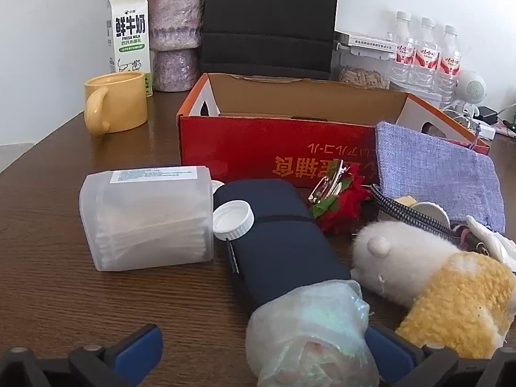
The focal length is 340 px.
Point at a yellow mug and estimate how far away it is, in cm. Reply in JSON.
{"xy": [115, 101], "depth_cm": 41.3}
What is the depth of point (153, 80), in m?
0.642
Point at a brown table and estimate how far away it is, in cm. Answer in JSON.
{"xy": [18, 259], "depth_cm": 22.5}
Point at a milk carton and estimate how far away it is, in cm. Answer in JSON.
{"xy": [129, 36], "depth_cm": 51.4}
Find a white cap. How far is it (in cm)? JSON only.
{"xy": [233, 220], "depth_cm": 22.1}
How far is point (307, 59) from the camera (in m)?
0.586
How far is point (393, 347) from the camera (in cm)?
11.0
